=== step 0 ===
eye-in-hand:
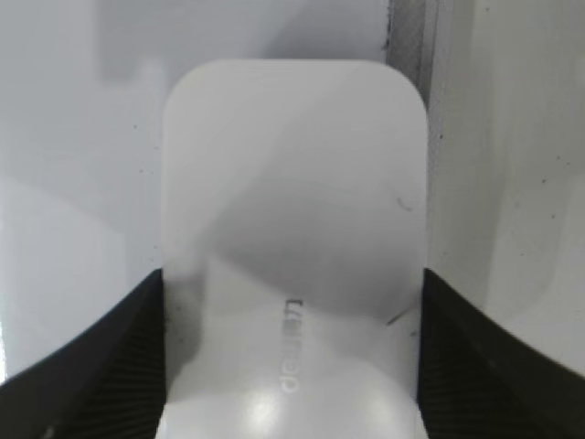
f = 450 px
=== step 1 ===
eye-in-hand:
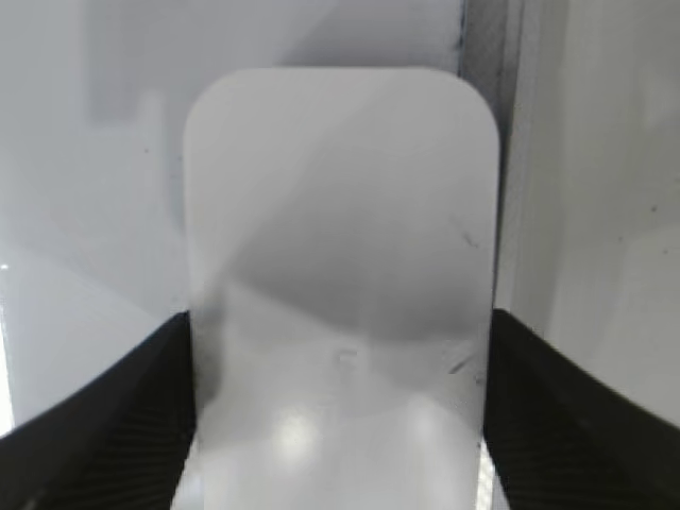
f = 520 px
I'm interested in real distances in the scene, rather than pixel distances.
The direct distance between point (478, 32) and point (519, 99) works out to 0.019 m.
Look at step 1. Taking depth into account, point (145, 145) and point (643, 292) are 0.135 m apart.
